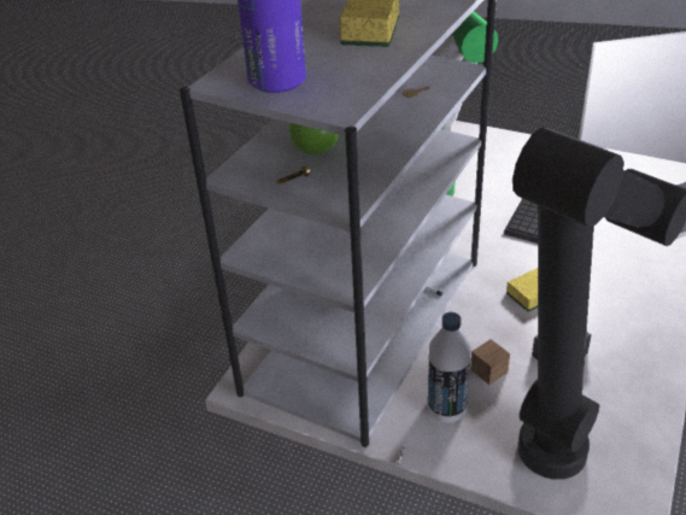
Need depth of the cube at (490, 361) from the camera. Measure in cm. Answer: 140
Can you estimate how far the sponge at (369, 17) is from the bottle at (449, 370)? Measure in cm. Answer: 55
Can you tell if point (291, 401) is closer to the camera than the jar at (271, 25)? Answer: no
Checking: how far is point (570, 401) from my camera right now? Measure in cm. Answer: 116
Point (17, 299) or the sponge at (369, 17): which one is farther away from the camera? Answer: point (17, 299)
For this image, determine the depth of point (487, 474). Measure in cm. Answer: 128
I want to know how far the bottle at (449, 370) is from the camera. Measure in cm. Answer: 128
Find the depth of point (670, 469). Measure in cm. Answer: 127
